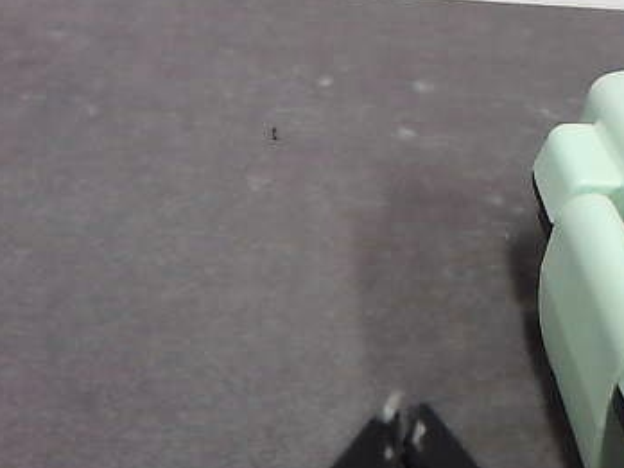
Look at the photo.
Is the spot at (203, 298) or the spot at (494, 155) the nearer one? It looks like the spot at (203, 298) is nearer.
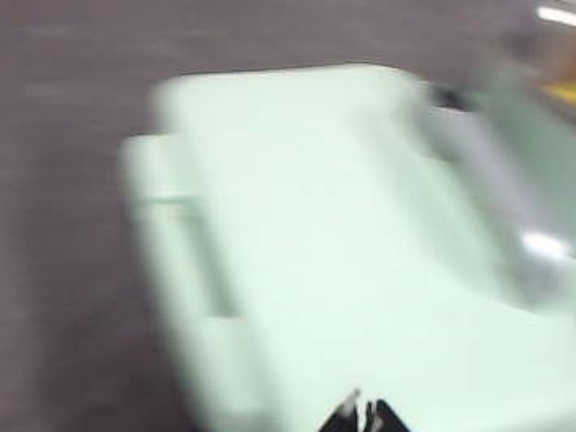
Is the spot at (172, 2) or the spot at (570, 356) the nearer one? It looks like the spot at (570, 356) is nearer.
